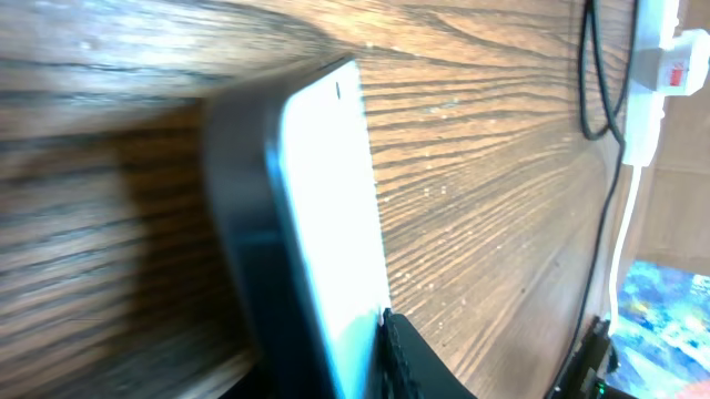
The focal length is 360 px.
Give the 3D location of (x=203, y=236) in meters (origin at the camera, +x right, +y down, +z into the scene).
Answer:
(-0.035, 0.008, 0.082)

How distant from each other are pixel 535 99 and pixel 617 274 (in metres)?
0.57

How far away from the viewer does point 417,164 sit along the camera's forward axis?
13.6 cm

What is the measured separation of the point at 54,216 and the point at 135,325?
2.7cm

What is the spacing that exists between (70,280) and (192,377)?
3.7 centimetres

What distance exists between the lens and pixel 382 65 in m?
0.11

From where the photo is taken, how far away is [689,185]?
2.396ft

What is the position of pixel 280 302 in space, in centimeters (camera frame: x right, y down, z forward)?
(-1.3, 1.7, 6.0)

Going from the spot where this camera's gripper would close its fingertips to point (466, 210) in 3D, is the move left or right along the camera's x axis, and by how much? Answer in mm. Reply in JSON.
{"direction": "right", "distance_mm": 53}

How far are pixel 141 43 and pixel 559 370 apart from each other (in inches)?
18.34

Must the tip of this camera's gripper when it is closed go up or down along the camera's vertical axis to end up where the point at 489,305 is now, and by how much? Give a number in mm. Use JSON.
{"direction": "down", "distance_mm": 29}

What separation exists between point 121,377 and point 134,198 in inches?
1.51

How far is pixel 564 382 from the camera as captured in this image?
406 mm

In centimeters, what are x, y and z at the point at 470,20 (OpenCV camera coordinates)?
(4.6, -7.2, 14.4)

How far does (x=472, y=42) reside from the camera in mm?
148

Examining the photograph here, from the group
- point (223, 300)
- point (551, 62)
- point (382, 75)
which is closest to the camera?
point (223, 300)

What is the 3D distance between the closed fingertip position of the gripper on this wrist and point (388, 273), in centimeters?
4.3

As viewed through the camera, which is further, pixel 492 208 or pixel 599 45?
pixel 599 45

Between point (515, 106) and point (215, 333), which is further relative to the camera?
point (515, 106)

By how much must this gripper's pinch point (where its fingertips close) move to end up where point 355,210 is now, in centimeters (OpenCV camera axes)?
(0.1, -3.1, -0.8)

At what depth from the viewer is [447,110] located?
0.473 ft

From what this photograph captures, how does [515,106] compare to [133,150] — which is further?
[515,106]

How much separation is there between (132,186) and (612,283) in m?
0.65

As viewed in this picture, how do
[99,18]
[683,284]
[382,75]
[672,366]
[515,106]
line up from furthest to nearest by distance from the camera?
[672,366]
[683,284]
[515,106]
[382,75]
[99,18]

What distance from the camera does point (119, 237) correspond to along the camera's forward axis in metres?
0.07

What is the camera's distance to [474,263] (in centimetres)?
18.7

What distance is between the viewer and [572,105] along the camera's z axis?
0.26m
